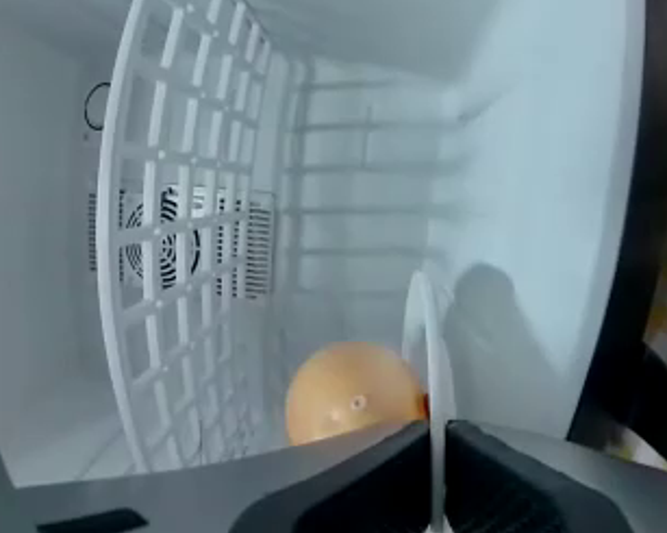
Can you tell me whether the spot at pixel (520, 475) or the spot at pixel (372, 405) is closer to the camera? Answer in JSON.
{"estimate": "spot at pixel (520, 475)"}
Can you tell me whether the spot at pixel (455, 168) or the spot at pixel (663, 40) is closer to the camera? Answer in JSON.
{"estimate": "spot at pixel (663, 40)"}
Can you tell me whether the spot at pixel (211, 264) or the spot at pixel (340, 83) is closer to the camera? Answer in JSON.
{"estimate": "spot at pixel (211, 264)"}
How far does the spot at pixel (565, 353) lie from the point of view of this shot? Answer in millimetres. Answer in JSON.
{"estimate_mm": 87}
